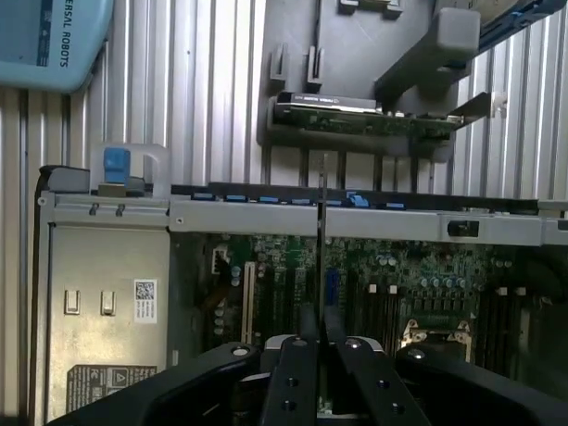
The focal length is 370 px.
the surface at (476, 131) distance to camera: 39cm
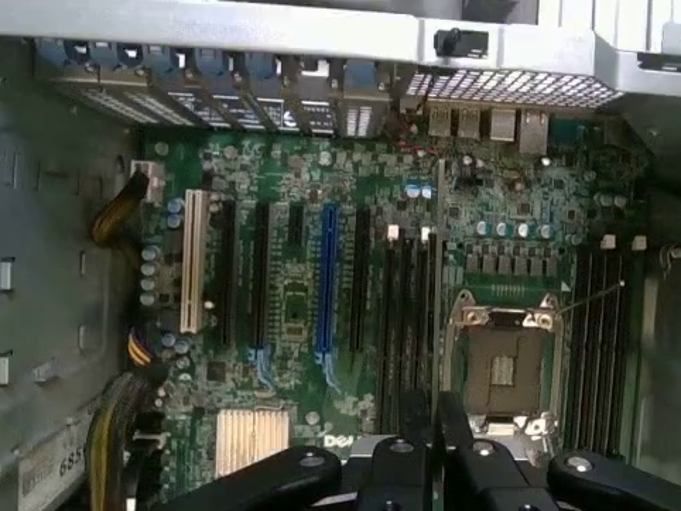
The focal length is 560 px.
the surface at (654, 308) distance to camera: 35cm
